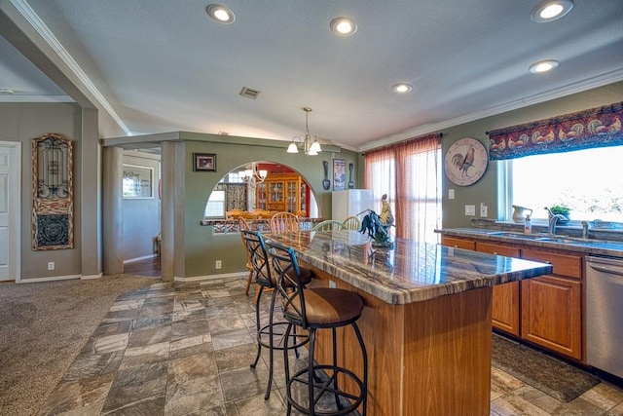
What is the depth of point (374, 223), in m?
1.972
